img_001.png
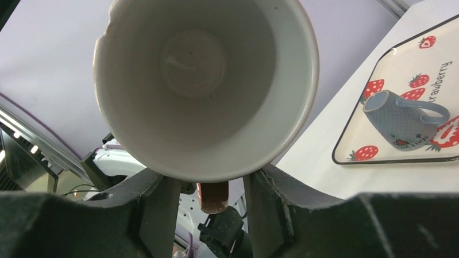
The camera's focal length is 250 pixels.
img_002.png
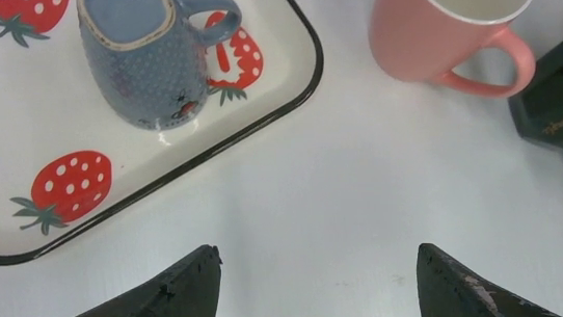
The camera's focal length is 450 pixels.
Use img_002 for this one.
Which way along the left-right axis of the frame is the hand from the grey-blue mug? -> right
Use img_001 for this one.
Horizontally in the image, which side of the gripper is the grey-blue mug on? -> right
